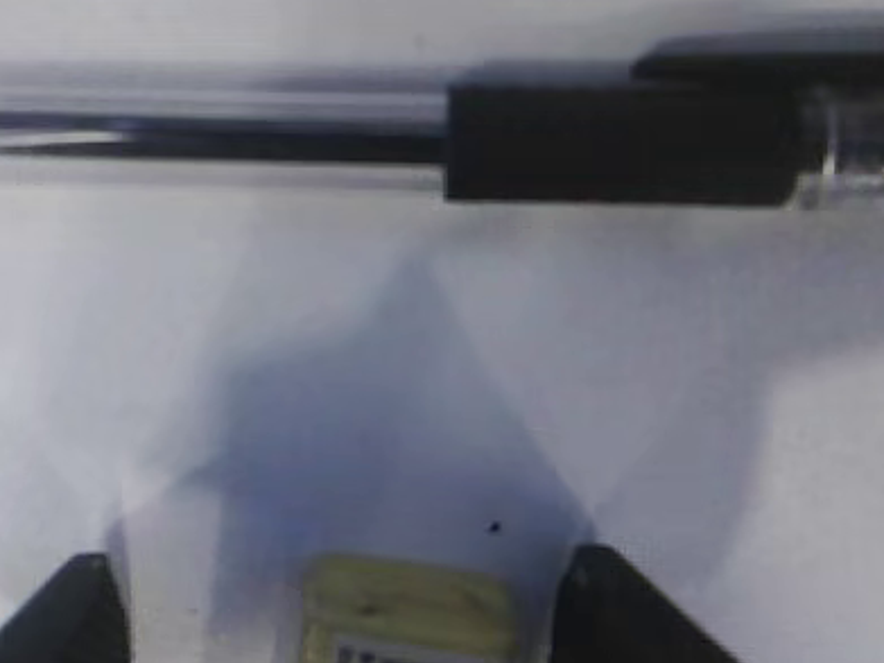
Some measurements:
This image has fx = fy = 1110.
* **the pen seen at (724,121) alignment move from the tool axis:** Right: 1.3 in, up: 2.0 in
* **the black grip seen at (527,143) from gripper fingertips:** 2.1 in
